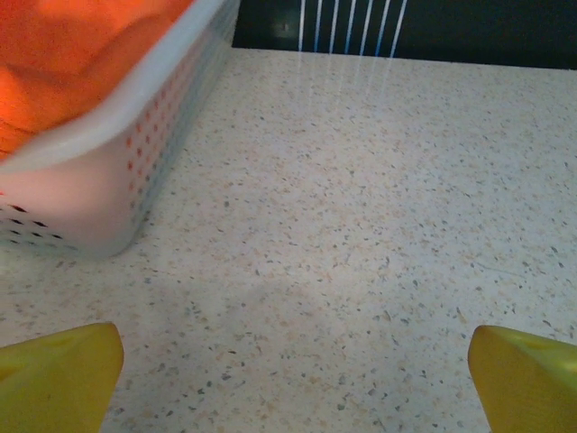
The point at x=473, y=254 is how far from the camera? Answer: ~21.3 cm.
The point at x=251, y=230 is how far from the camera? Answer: ~21.9 cm.
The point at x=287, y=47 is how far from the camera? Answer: ~41.6 cm.
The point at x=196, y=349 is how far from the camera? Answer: ~16.7 cm.
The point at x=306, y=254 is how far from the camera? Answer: ~20.8 cm.
